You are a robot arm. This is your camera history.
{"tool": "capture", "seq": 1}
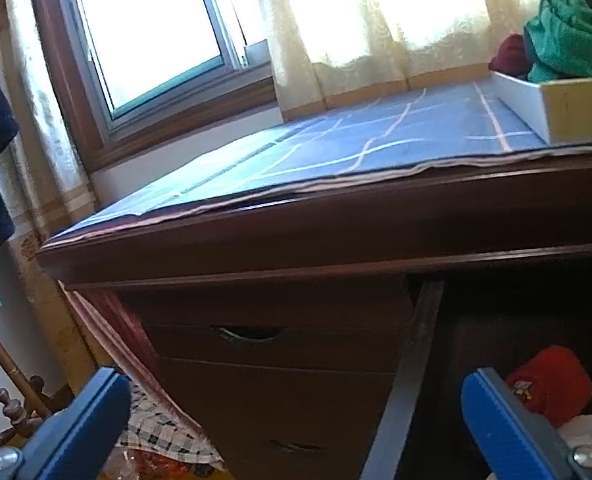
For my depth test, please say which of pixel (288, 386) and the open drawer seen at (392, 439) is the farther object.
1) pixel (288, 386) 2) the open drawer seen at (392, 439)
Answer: 1
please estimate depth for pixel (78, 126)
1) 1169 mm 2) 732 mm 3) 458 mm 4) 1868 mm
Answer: 1
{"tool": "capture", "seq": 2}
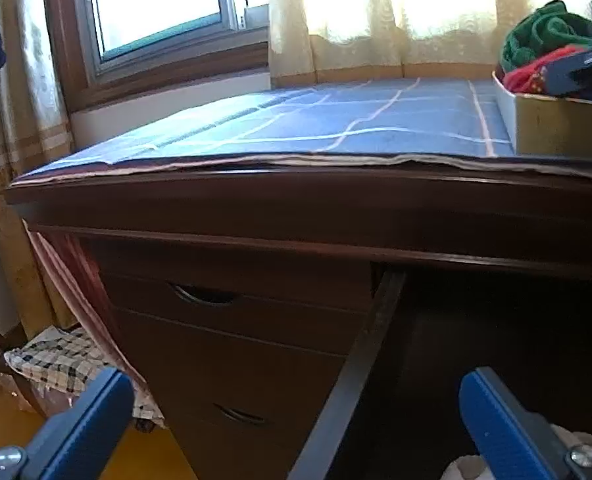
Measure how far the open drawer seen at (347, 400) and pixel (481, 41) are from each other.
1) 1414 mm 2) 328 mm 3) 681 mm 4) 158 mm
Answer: 3
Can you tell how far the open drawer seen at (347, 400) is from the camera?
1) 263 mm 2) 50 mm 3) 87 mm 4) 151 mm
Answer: 4
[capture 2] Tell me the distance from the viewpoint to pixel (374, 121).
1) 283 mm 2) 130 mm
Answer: 1
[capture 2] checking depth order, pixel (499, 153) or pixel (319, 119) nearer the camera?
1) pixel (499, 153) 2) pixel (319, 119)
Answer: 1
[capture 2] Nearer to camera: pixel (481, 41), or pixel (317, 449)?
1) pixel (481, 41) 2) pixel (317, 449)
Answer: 2
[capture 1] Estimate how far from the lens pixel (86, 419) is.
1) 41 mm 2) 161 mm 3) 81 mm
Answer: 3
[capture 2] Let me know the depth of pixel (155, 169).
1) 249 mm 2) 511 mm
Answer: 1
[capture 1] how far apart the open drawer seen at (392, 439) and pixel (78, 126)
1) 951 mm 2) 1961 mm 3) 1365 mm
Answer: 3
